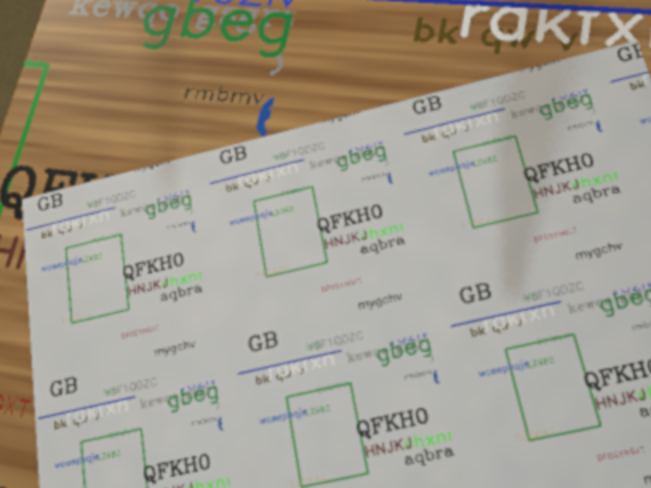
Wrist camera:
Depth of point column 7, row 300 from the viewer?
About 28.1 centimetres.
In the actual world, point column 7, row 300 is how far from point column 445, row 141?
About 15.3 centimetres.
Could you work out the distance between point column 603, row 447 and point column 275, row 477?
About 9.2 centimetres.
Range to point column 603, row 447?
About 23.1 centimetres.
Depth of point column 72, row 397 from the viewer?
About 26.4 centimetres.
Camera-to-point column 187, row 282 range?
About 27.1 centimetres.
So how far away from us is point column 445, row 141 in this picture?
About 27.2 centimetres.
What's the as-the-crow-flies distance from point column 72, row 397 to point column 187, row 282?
About 5.1 centimetres.
